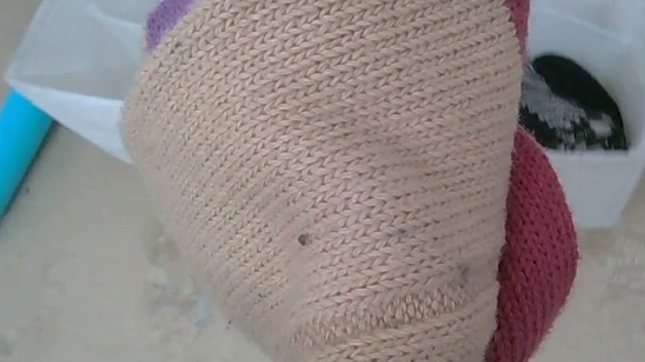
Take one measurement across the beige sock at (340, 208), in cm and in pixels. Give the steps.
True size: about 5.5 cm
Opposite edges: (170, 226), (560, 185)
Size in the image = sqrt((560 - 170)^2 + (226 - 185)^2) = 392 px
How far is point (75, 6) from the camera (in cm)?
31.2
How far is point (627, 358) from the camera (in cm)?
28.1
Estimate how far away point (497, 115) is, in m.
0.067
